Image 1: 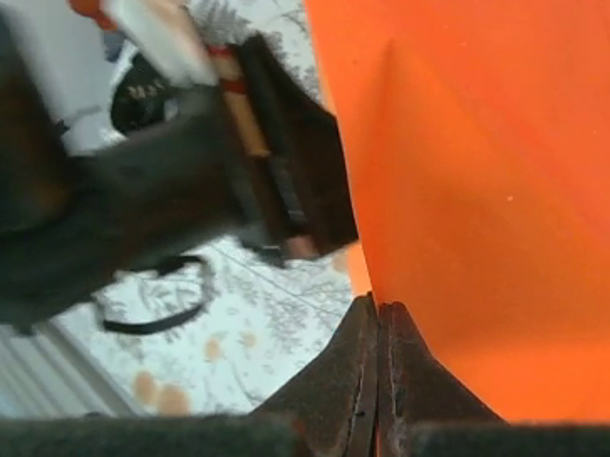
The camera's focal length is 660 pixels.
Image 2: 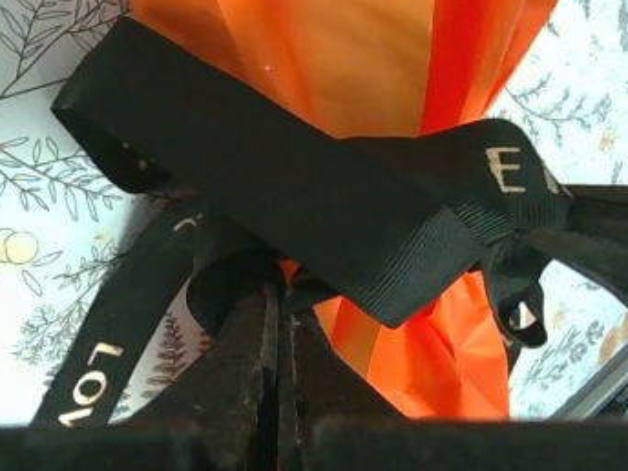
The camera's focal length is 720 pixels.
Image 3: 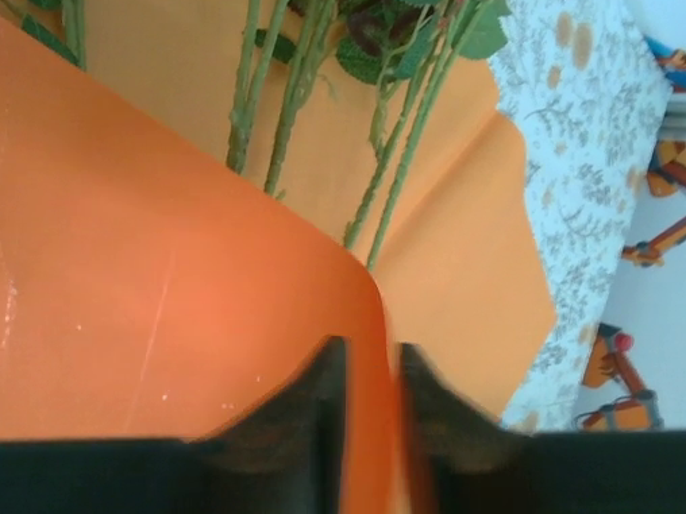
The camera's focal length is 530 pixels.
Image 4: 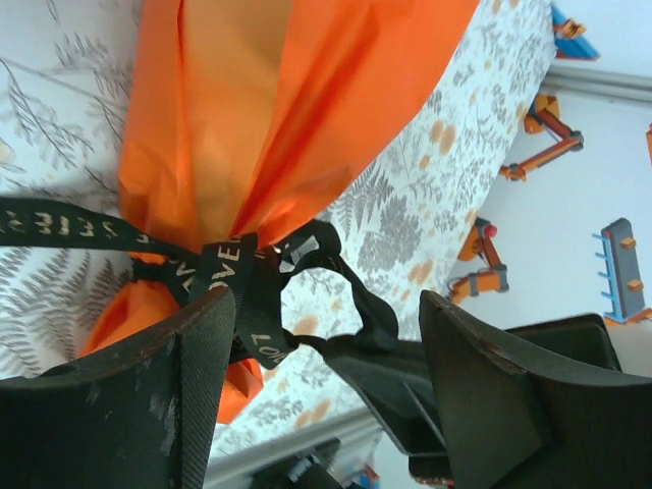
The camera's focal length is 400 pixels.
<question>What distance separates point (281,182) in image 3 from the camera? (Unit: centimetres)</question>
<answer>28.1 cm</answer>
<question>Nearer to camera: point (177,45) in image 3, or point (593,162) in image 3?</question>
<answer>point (177,45) in image 3</answer>
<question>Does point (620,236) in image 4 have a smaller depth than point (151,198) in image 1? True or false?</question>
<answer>false</answer>
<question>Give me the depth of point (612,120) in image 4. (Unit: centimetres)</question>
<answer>71.0 cm</answer>
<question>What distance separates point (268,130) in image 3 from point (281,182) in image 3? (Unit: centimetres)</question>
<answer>2.8 cm</answer>
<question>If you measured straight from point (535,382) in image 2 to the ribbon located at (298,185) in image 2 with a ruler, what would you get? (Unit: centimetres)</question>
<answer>35.4 cm</answer>
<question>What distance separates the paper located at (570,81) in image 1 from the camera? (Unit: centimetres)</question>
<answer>29.8 cm</answer>
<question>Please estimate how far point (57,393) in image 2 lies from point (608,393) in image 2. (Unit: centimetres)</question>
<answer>45.3 cm</answer>
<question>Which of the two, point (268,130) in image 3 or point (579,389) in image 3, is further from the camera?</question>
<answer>point (579,389) in image 3</answer>
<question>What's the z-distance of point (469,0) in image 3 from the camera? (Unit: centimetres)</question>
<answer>27.1 cm</answer>
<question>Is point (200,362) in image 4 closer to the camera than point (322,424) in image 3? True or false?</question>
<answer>false</answer>
